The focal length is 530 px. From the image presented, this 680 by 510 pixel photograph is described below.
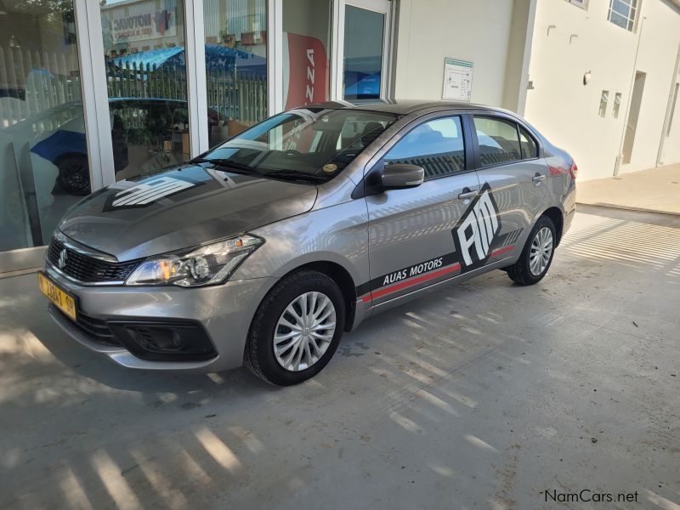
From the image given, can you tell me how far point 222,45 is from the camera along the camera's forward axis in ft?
20.2

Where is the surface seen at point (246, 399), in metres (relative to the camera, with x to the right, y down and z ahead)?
(-0.50, 0.78, 2.85)

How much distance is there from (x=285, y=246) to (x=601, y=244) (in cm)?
540

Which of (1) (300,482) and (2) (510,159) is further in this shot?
(2) (510,159)

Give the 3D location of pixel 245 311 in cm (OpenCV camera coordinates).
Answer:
(-46, 28, 261)

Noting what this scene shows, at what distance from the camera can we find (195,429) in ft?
8.50

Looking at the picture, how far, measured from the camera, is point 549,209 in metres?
4.71

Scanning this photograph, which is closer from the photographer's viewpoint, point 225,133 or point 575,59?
point 225,133

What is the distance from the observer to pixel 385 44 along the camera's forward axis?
7.60 meters

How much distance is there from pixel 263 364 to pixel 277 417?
0.91ft

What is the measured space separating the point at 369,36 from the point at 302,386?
5925 mm

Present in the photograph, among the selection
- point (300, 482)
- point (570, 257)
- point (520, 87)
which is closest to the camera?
point (300, 482)

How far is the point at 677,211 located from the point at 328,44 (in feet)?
22.3

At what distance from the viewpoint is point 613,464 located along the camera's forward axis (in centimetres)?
245

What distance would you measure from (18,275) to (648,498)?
4731 mm

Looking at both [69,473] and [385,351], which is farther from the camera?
[385,351]

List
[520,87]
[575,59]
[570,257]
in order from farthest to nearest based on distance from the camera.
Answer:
1. [575,59]
2. [520,87]
3. [570,257]

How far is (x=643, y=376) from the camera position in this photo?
329 cm

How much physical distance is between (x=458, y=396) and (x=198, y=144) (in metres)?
4.08

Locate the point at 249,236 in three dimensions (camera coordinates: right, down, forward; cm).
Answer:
(-45, -9, 262)

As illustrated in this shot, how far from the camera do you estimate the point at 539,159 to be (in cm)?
457

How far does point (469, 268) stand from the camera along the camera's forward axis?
396cm

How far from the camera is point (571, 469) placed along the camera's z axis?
2402 mm
